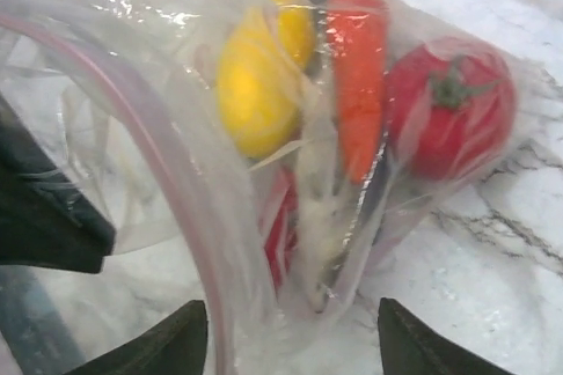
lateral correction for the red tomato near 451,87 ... 3 inches to the right
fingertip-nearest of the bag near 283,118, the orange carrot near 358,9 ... The bag
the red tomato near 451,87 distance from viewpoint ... 9 inches
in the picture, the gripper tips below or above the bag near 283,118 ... Below
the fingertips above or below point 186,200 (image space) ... Below
